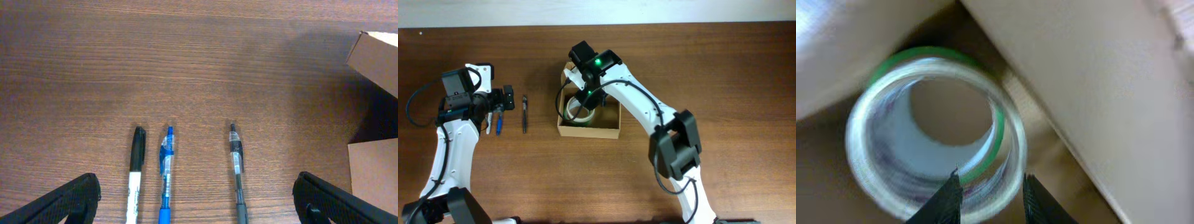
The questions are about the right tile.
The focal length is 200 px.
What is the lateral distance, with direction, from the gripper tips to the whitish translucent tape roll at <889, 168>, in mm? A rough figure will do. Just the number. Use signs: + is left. +64
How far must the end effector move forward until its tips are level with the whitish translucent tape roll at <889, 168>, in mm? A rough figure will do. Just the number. 25
